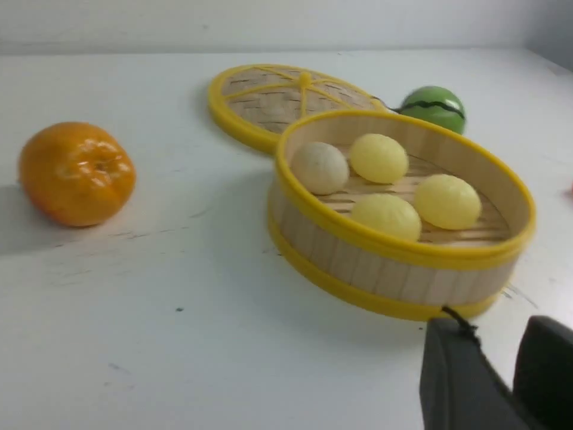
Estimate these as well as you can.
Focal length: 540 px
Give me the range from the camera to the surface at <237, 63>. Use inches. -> 29.7 inches
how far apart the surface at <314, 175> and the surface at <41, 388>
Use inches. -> 9.9 inches
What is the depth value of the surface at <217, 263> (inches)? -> 16.3 inches
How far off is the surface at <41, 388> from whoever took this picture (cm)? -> 30.2 centimetres
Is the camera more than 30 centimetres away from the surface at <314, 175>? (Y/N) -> Y
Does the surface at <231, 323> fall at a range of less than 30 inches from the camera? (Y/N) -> Y
